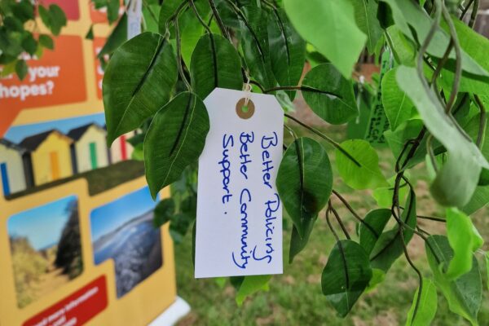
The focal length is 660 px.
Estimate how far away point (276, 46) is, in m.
0.454
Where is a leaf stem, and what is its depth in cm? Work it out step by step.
Location: (180, 53)
Edges: (178, 11), (188, 90)
Size in the image = sqrt((188 - 178)^2 + (90 - 11)^2) = 80 px
Physical size ≈ 5.0 cm
Distance = focal length * physical size / size in the image = 660 * 5.0 / 80 = 41.2 cm
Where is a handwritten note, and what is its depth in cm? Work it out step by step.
Location: (240, 187)
Edges: (235, 274), (244, 93)
Size in the image = sqrt((244 - 235)^2 + (274 - 93)^2) = 181 px
Physical size ≈ 12.6 cm
Distance = focal length * physical size / size in the image = 660 * 12.6 / 181 = 45.9 cm
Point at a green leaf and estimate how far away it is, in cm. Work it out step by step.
Location: (138, 83)
Edges: (109, 143), (160, 35)
Size in the image = sqrt((160 - 109)^2 + (143 - 35)^2) = 119 px
Physical size ≈ 7.3 cm
Distance = focal length * physical size / size in the image = 660 * 7.3 / 119 = 40.5 cm
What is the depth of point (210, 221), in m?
0.453
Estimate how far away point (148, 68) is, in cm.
40.7
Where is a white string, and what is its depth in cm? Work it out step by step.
Location: (247, 90)
Edges: (246, 106), (247, 72)
Size in the image = sqrt((247 - 246)^2 + (106 - 72)^2) = 34 px
Physical size ≈ 2.3 cm
Distance = focal length * physical size / size in the image = 660 * 2.3 / 34 = 44.6 cm
